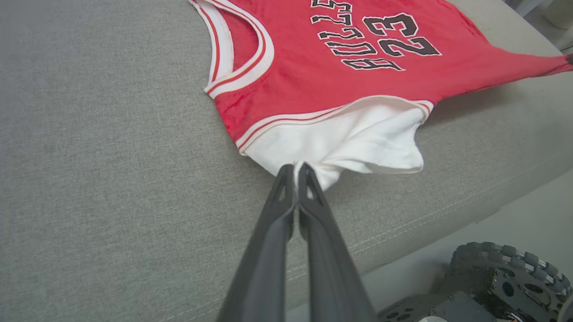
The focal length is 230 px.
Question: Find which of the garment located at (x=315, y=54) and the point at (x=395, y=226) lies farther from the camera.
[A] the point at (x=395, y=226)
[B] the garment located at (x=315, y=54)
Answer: [B]

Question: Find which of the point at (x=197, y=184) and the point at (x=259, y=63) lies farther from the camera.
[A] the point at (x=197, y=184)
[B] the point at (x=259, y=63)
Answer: [B]

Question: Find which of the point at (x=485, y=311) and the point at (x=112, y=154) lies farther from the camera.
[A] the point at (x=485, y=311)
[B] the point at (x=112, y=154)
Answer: [A]

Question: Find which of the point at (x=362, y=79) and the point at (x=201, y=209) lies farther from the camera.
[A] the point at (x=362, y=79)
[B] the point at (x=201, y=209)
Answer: [A]

